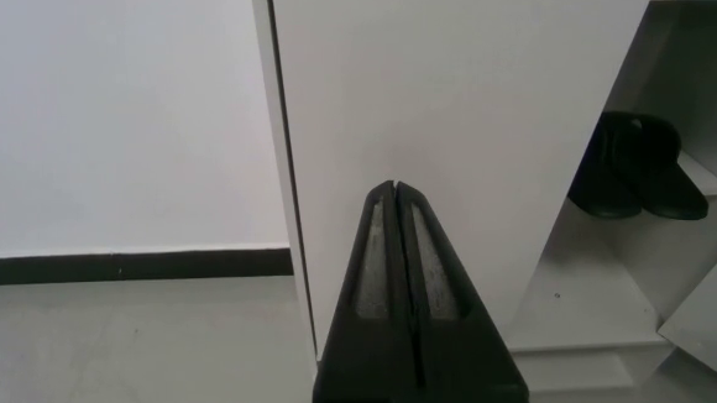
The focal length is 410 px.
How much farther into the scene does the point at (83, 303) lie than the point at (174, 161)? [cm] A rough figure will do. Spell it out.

thirteen centimetres

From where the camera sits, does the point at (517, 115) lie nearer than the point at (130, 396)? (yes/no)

yes

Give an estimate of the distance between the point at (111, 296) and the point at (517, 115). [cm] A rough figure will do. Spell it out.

eighty-four centimetres

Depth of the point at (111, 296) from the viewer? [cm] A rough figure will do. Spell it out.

eighty-two centimetres

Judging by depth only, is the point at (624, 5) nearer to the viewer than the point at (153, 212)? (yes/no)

yes

